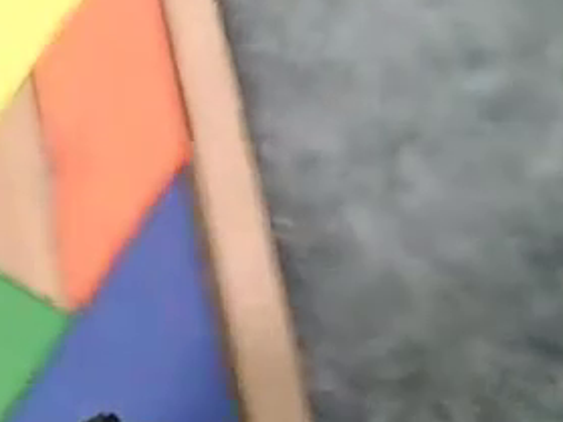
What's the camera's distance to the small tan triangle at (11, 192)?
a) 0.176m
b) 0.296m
a)

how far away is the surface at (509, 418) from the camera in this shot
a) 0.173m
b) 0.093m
a)

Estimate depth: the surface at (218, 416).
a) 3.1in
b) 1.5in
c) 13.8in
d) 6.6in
d)

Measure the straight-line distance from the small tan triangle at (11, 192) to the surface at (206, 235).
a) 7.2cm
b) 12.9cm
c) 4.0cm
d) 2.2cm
c)

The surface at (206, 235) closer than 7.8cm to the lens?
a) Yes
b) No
b)

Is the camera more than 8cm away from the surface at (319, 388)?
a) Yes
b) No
a)

